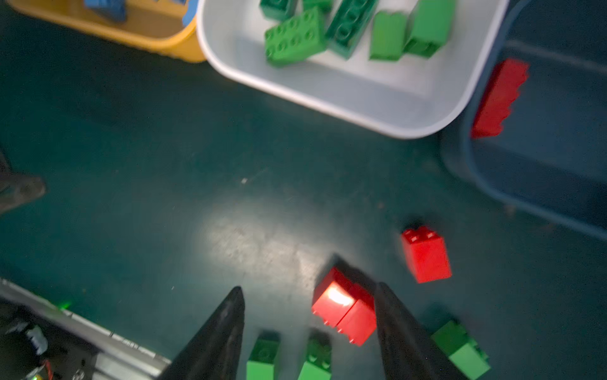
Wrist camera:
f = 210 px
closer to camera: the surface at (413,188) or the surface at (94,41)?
The surface at (413,188) is in front.
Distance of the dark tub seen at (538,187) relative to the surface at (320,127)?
236 millimetres
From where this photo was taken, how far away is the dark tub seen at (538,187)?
Roughly 222 millimetres from the viewpoint.
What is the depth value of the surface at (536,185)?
Roughly 222 millimetres from the viewpoint.
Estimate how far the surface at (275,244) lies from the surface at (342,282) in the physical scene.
It's about 89 millimetres.
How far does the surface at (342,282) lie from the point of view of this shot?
It's about 238 millimetres away.
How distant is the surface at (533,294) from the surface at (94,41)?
Around 599 millimetres, point to point.
